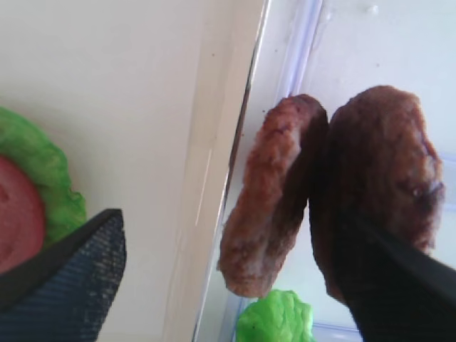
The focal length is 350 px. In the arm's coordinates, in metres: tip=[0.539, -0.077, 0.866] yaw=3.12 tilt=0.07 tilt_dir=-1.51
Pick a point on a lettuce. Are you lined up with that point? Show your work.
Lettuce: pixel (279, 317)
Going straight down, the gripper lands at: (228, 231)
Error right in the picture ≈ 0.031 m
Error up in the picture ≈ -0.088 m
Picture right, in the arm's axes = (cos(yaw), sin(yaw)) = (cos(3.12), sin(3.12)) = (-1.000, 0.022)
Picture up, in the arm's axes = (-sin(yaw), cos(yaw)) = (-0.022, -1.000)
Move = error right × picture right + error up × picture up = 0.031 × (-1.000, 0.022) + (-0.088) × (-0.022, -1.000) = (-0.029, 0.089) m
New position = tip + move = (0.539, -0.077) + (-0.029, 0.089) = (0.510, 0.012) m
Distance to move = √((-0.029)² + 0.089²) = 0.094 m
Lined up (within 0.02 m)? 0.094 ≥ 0.02, so no
